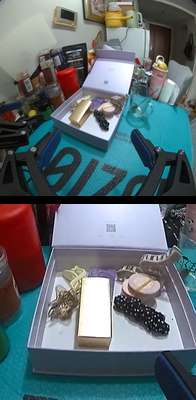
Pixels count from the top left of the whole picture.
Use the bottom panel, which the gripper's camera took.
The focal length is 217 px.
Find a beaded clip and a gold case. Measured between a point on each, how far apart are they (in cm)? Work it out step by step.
Beaded clip: at (142, 313), depth ≈ 31.4 cm
Gold case: at (94, 310), depth ≈ 29.0 cm
Offset in the image plane ≈ 7.7 cm
Depth offset = 31.4 - 29.0 = 2.4 cm
Total distance = √(offset in the image plane² + depth offset²) = √(7.7² + 2.4²) = 8.1 cm
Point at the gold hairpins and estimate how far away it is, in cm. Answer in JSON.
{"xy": [62, 303], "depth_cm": 33.3}
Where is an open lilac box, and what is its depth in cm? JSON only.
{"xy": [187, 313], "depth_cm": 28.7}
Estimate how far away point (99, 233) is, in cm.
40.0
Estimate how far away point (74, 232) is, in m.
0.405
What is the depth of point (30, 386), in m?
0.258
